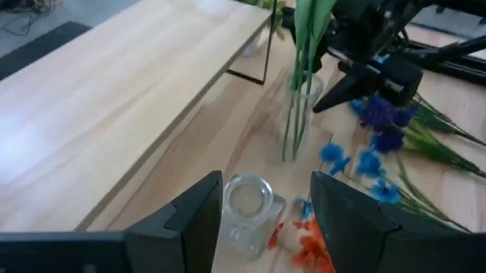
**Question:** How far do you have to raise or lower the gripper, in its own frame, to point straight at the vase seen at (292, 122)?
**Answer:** For the arm to point straight at the vase seen at (292, 122), its up/down shift in the end effector's frame is 3.9 cm down.

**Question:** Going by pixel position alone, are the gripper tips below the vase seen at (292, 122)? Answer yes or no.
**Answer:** Yes.

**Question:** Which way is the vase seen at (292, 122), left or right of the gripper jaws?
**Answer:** In the photo, the vase seen at (292, 122) is found to the right of the gripper.

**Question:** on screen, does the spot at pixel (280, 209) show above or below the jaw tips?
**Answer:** In the 2D image, the spot at pixel (280, 209) is below the jaw tips.

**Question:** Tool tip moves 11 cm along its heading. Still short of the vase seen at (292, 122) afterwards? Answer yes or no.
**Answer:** Yes

